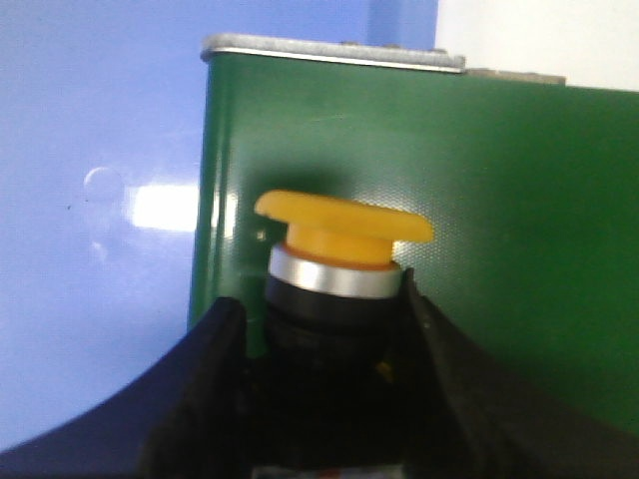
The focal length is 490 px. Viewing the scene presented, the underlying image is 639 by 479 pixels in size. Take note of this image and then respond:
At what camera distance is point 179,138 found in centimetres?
21.4

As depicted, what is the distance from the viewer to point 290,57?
14.9 centimetres

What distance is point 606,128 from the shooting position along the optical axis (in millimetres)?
154

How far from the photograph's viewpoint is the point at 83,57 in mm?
213

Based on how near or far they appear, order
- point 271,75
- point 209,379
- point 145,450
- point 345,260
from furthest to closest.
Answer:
point 271,75
point 345,260
point 209,379
point 145,450

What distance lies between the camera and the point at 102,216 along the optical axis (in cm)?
21.3

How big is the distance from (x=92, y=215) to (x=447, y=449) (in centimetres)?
18.1

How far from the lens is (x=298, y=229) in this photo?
4.52 inches

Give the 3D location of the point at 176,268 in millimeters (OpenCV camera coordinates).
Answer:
(-63, 22, 213)

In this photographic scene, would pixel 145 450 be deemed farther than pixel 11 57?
No

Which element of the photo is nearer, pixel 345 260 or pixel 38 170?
pixel 345 260

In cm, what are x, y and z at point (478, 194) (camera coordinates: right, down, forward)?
(4.9, -0.7, 15.3)

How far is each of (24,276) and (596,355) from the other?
221mm

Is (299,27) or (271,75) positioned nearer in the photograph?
(271,75)

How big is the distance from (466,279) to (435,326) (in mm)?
54

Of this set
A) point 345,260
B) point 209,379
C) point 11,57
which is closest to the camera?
point 209,379

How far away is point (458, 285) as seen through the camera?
0.15 meters

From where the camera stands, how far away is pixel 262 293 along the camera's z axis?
0.15 metres

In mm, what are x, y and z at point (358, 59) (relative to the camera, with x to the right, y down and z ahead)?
(12, -48, 150)

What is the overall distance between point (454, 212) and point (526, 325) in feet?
0.14

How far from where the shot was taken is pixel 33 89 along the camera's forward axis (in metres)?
0.21

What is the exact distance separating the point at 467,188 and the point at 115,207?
14.8 cm

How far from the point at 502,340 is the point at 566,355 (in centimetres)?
2.1
